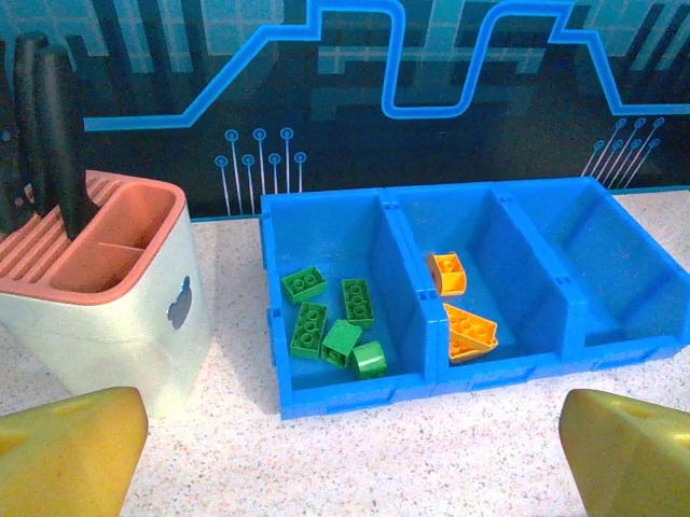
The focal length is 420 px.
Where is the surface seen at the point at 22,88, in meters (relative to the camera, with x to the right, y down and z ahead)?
(-0.212, -0.111, 0.273)

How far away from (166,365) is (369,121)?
40.8 cm

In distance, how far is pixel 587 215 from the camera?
583 mm

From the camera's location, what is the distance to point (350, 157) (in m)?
0.62

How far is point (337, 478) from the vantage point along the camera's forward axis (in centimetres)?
39.6

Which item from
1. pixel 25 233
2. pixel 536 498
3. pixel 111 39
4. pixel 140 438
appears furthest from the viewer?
pixel 111 39

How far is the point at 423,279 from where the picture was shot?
427mm

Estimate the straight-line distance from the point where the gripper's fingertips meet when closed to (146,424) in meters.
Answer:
0.05

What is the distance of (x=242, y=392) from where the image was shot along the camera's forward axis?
44.6 cm

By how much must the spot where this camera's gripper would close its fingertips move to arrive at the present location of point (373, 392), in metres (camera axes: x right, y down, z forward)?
(0.026, 0.096, 0.312)

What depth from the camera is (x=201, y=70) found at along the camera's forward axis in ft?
1.63

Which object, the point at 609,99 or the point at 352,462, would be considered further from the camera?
the point at 609,99

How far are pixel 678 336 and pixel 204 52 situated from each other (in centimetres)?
62.8

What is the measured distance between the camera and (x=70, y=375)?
359 millimetres

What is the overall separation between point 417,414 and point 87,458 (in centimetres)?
41.1

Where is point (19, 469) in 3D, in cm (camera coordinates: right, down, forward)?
(-4.7, 3.1, 6.1)

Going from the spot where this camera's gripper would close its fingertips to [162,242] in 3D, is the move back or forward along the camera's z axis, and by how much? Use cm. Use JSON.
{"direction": "forward", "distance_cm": 22.0}

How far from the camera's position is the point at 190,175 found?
594 mm

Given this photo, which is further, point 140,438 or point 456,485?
point 456,485

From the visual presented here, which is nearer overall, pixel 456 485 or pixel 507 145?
pixel 456 485

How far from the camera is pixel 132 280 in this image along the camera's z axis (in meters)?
0.28

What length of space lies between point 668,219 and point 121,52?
2.829ft

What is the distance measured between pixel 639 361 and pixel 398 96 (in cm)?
44.1

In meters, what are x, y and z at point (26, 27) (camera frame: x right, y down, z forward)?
(-0.330, -0.239, 0.432)

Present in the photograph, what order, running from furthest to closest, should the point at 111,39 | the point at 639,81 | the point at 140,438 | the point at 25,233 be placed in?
the point at 639,81 > the point at 111,39 > the point at 25,233 > the point at 140,438

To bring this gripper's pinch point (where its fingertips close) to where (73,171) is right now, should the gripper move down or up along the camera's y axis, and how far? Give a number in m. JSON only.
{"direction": "up", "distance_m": 0.095}

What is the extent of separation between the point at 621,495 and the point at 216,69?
0.54 meters
